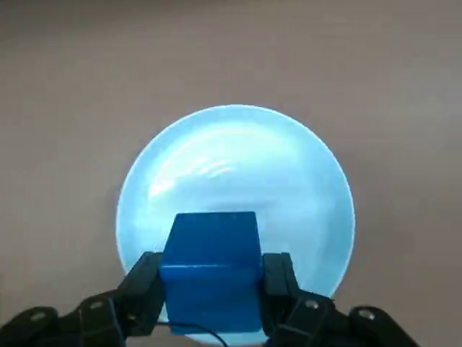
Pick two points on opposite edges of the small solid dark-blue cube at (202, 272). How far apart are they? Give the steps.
Physical size ~ 4.4 cm
Edge pixels: (159, 272), (262, 272)
Size in the image = 262 - 159 = 103 px
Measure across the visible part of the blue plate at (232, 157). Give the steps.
Physical size ~ 18.2 cm
Edge pixels: (124, 181), (353, 208)
Size in the image = sqrt((353 - 124)**2 + (208 - 181)**2) = 231 px
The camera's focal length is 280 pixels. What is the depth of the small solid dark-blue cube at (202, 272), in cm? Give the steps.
Depth = focal length * physical size / size in the image = 280 * 4.4 / 103 = 12.0 cm
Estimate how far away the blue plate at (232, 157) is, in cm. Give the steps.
Depth = focal length * physical size / size in the image = 280 * 18.2 / 231 = 22.1 cm
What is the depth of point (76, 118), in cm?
22.8
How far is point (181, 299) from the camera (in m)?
0.126
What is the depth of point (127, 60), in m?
0.233
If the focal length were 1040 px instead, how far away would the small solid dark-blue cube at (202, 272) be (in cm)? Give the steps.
Depth = focal length * physical size / size in the image = 1040 * 4.4 / 103 = 44.4 cm
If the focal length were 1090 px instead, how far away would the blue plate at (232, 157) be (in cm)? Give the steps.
Depth = focal length * physical size / size in the image = 1090 * 18.2 / 231 = 85.9 cm
